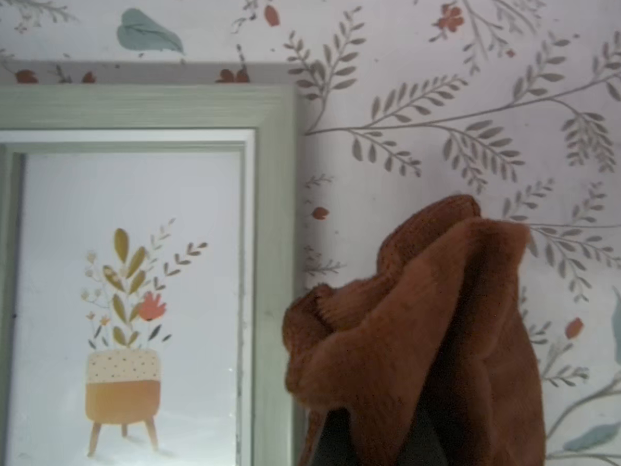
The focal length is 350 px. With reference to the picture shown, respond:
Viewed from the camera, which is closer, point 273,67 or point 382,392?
point 382,392

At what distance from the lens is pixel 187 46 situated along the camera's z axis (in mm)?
173

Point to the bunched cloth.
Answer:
[421, 327]

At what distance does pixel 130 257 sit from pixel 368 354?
13.9 cm

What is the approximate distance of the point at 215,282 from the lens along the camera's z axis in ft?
0.565

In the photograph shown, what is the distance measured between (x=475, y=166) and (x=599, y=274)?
0.247 feet

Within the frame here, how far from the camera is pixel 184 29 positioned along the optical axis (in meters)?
0.173

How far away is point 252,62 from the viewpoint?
16.8cm

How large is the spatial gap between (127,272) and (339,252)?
9.6 centimetres

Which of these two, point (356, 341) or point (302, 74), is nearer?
point (356, 341)

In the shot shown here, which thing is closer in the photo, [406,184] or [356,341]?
[356,341]

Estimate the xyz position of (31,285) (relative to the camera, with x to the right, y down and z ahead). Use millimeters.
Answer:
(-121, 20, 184)

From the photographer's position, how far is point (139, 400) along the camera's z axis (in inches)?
7.00

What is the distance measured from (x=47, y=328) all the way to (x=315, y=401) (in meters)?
0.157

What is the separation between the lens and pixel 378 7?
0.519 ft

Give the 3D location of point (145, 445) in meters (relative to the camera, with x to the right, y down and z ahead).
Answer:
(-0.069, 0.085, 0.178)

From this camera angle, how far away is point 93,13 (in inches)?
7.06

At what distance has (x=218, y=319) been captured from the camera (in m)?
0.172
